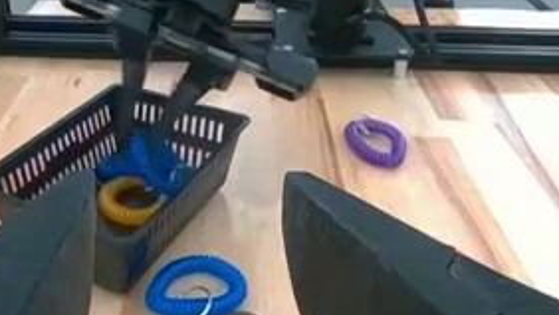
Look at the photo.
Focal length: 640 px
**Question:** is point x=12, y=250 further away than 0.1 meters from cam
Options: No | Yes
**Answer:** No

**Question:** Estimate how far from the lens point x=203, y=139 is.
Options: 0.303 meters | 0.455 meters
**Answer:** 0.455 meters

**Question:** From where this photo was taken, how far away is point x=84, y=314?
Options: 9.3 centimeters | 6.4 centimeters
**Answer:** 9.3 centimeters

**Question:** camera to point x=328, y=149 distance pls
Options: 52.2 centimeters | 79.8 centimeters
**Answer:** 52.2 centimeters

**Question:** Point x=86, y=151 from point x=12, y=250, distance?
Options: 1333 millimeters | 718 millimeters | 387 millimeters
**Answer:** 387 millimeters

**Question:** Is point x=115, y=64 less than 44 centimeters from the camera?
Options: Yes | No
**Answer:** No

